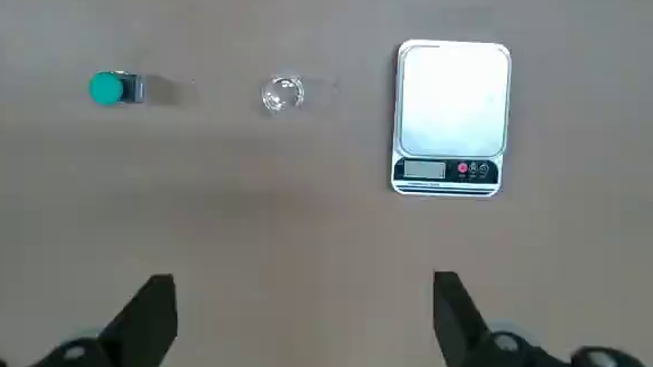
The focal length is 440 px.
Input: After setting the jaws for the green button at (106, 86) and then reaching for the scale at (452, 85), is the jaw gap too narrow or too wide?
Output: too narrow
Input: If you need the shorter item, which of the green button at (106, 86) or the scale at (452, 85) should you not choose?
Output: the scale
